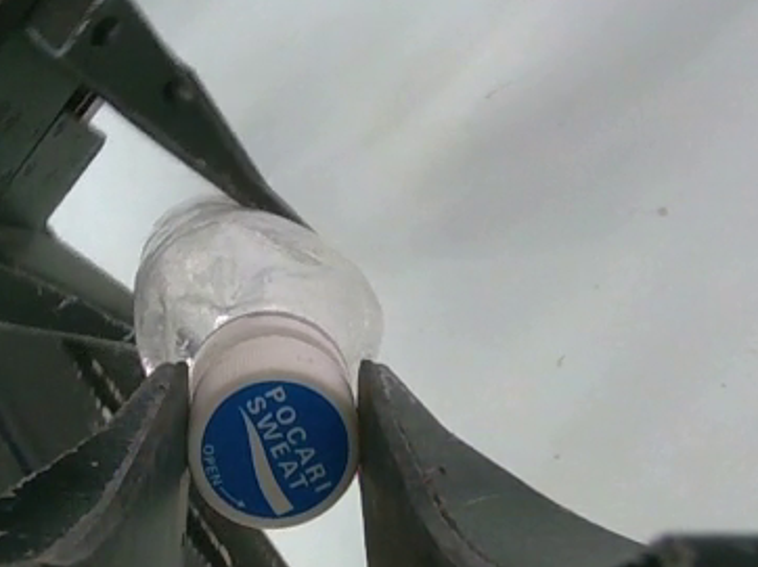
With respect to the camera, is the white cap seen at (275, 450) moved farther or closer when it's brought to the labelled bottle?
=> farther
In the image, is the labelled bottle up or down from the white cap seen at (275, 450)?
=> up
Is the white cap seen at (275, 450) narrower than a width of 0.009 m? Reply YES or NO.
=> NO
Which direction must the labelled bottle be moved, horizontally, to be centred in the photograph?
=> right
